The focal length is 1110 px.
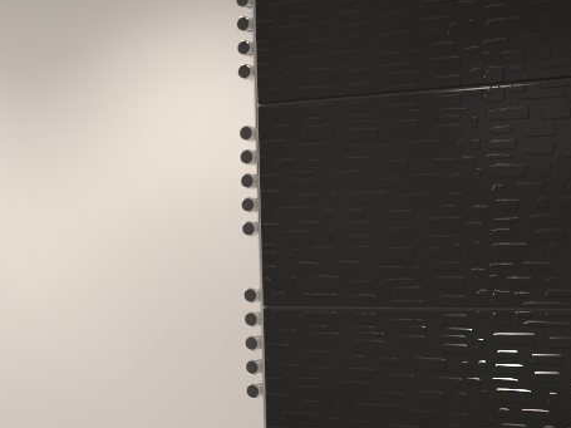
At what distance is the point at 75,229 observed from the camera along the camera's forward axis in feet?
9.99

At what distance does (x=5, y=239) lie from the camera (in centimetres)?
313

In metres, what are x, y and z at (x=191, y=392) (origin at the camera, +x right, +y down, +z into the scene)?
(-0.25, 0.47, 2.91)

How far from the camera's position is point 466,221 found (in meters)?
1.44

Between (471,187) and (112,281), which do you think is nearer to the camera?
(471,187)

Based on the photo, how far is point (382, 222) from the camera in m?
1.48

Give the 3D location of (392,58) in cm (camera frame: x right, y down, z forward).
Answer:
(14, -20, 148)

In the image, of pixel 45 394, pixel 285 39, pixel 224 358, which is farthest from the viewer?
pixel 45 394

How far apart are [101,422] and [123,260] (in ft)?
1.48

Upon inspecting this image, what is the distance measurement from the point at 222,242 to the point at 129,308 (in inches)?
13.0

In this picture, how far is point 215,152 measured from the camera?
114 inches

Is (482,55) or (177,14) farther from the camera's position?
(177,14)

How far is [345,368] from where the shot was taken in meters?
1.50

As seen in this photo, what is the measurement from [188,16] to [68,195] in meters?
0.60

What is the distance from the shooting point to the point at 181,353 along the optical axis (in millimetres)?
2921

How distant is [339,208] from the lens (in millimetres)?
1505

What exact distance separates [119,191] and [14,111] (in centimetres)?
42

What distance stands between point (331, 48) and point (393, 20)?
0.09 metres

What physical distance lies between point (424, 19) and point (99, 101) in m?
1.70

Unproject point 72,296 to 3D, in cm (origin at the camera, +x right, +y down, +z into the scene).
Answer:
(-59, 23, 305)

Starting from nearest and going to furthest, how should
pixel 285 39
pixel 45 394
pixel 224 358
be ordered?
pixel 285 39
pixel 224 358
pixel 45 394

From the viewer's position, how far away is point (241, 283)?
286 centimetres

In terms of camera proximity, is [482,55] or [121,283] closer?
[482,55]
